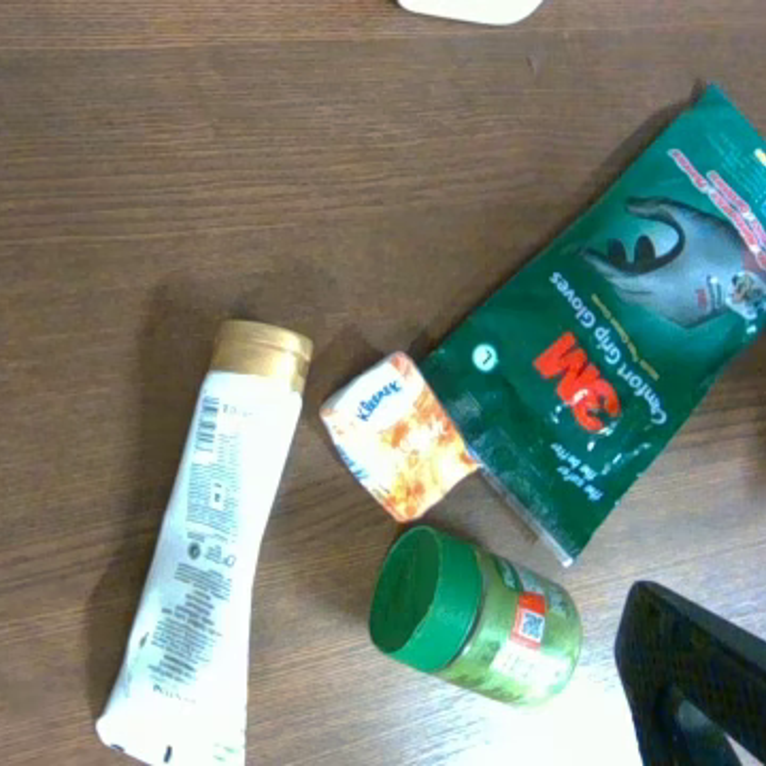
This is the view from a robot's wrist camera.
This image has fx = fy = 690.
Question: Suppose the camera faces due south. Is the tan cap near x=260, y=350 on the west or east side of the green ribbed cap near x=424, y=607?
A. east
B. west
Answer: A.

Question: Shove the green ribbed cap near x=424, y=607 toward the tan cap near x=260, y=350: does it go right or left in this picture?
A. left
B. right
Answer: A.

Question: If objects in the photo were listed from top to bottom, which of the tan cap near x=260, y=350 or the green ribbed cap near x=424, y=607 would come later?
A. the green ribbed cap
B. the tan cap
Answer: A.

